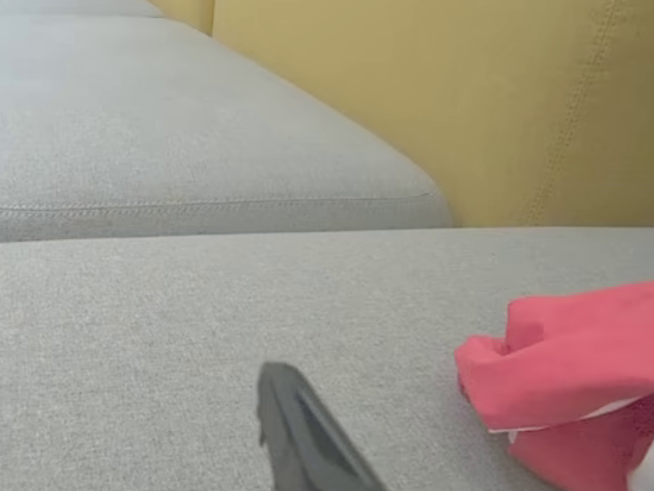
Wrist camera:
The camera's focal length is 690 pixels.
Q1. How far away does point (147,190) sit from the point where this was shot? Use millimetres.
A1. About 671 mm

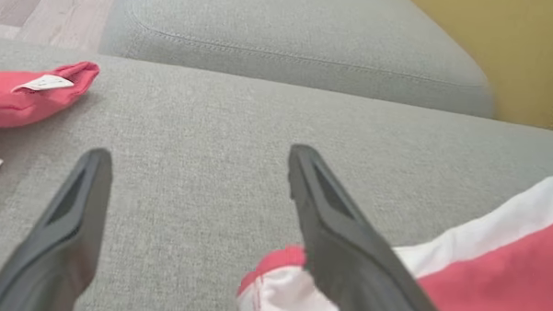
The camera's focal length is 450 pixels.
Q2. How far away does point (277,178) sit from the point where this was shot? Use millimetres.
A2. About 293 mm

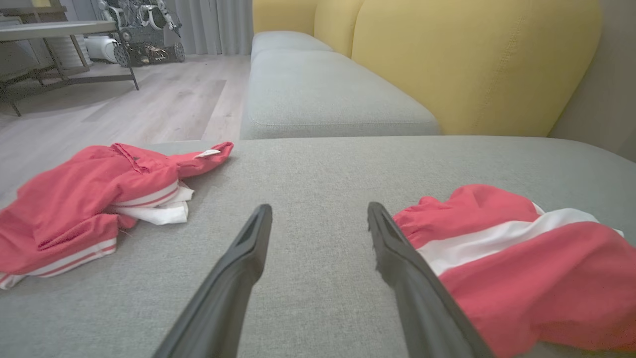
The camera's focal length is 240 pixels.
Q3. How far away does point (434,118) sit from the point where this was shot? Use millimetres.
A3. About 725 mm

